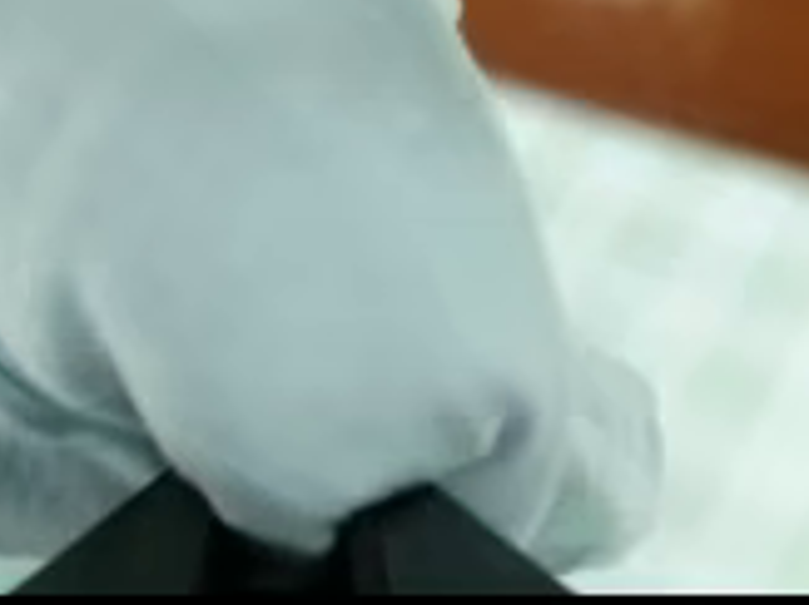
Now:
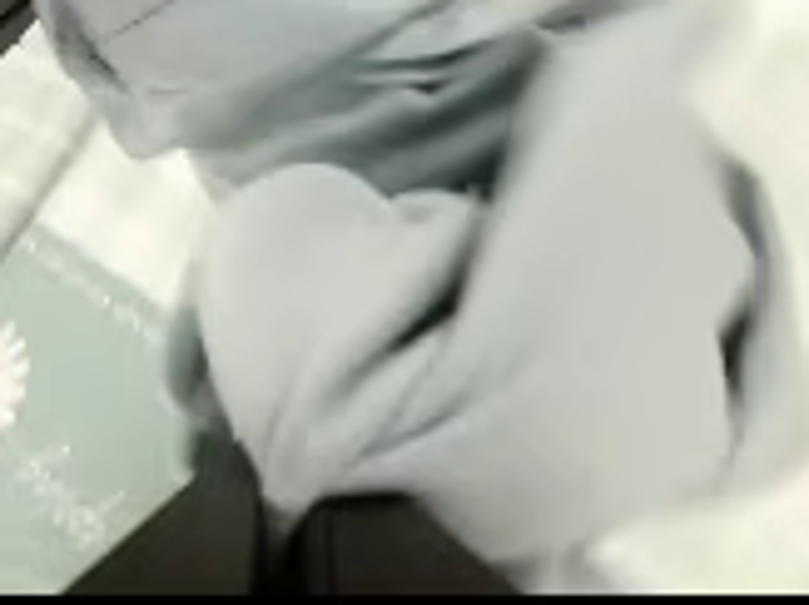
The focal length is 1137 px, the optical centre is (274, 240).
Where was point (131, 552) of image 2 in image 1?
on the gripper
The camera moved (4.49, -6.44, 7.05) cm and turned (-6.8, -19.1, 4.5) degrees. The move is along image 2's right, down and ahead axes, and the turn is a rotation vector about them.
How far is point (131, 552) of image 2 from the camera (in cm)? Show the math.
Match in image 1: it moves with the camera, so can't triangulate
Estimated depth ≈ 14.1 cm
